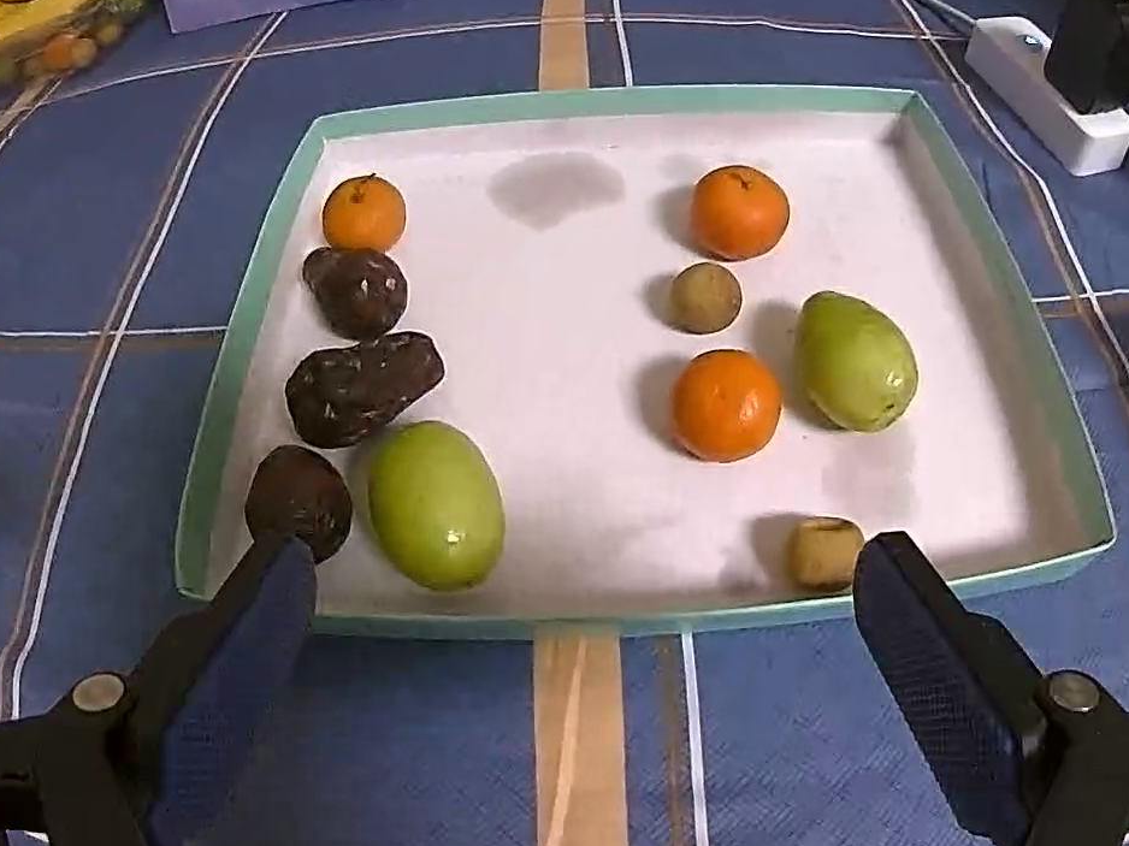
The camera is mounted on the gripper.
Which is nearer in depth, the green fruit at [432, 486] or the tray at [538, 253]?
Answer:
Pretty sure it's the green fruit.
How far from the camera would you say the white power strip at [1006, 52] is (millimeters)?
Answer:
I'd estimate 350 millimeters.
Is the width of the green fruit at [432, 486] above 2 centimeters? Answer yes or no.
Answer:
Yes
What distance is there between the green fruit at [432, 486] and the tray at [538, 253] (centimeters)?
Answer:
Just about 12.6 centimeters.
